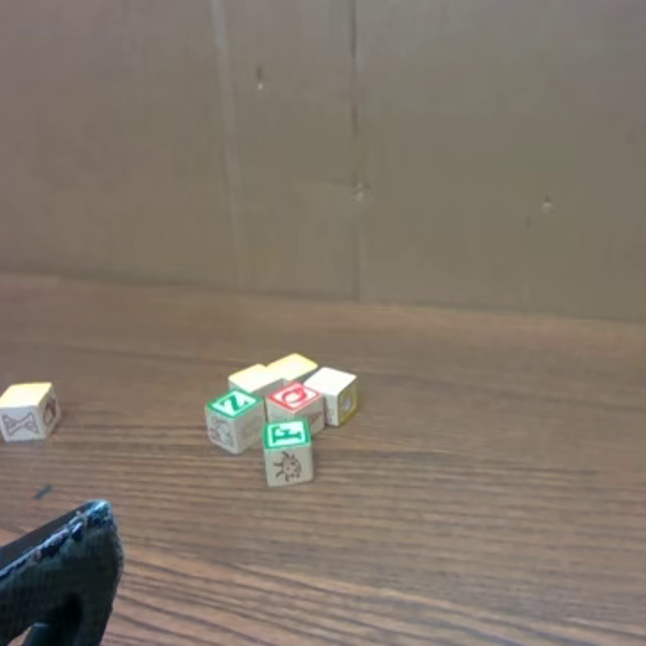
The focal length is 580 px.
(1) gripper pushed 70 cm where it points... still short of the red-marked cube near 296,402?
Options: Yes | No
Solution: No
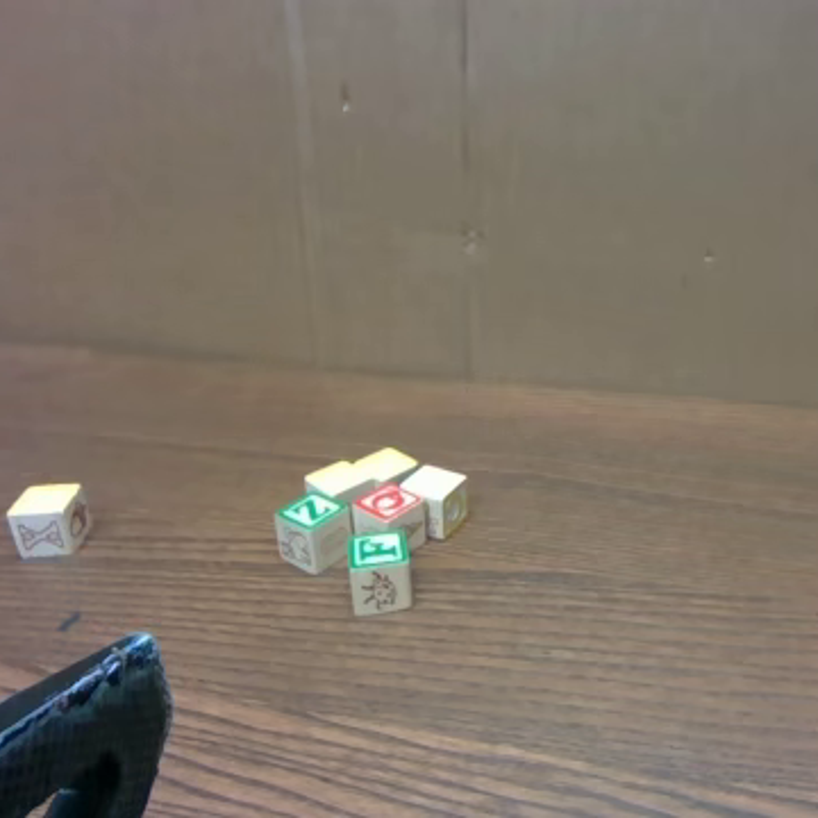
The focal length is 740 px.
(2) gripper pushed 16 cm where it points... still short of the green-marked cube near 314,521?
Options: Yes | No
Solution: Yes
